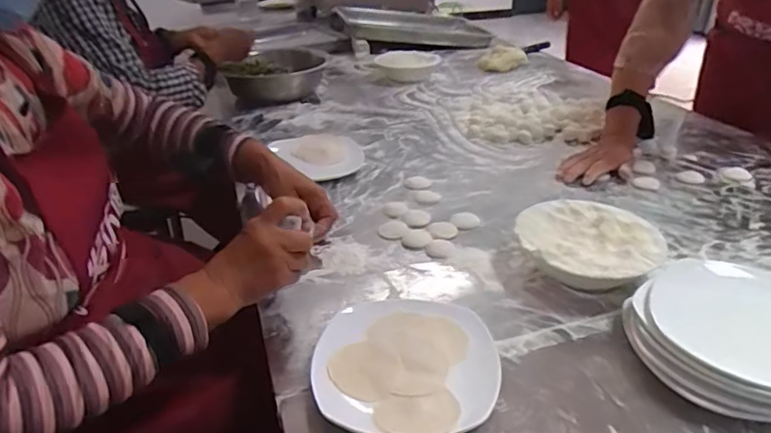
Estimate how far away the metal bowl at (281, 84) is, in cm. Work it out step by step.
Opposite edges: (220, 71), (326, 58)
True span ≈ 26.4 cm
Span in pixels = sqrt((326 - 220)^2 + (71 - 58)^2) = 107 px
Focal length ≈ 550 px
Distance from the camera = focal length * true span / span in pixels = 550 * 26.4 / 107 = 135.7 cm
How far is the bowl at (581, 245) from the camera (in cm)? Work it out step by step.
Opposite edges: (514, 233), (667, 258)
True span ≈ 19.5 cm
Span in pixels = sqrt((667 - 514)^2 + (258 - 233)^2) = 155 px
Distance from the camera = focal length * true span / span in pixels = 550 * 19.5 / 155 = 69.2 cm
